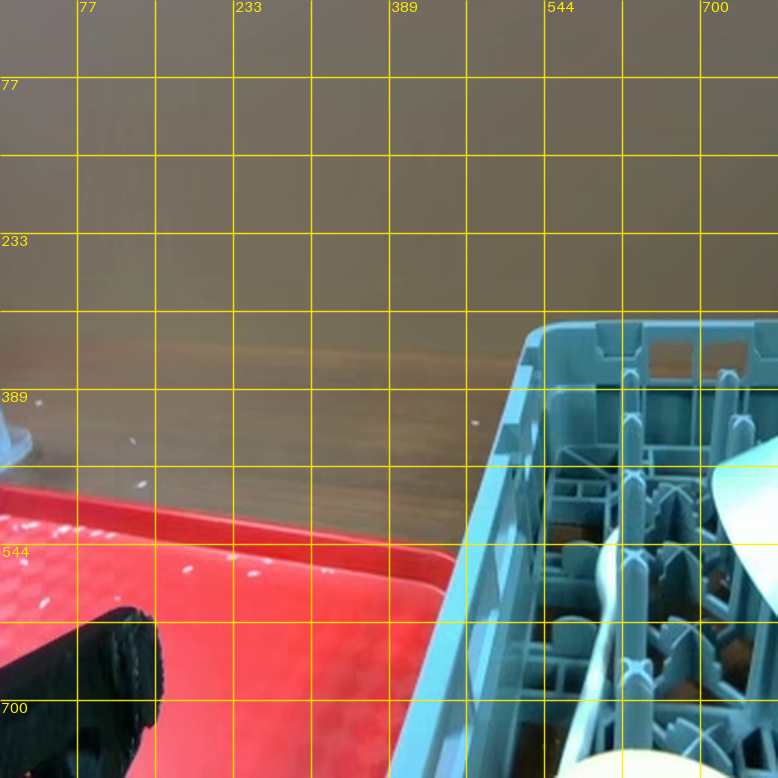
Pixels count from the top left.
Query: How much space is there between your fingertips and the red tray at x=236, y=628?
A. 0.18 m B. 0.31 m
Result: B
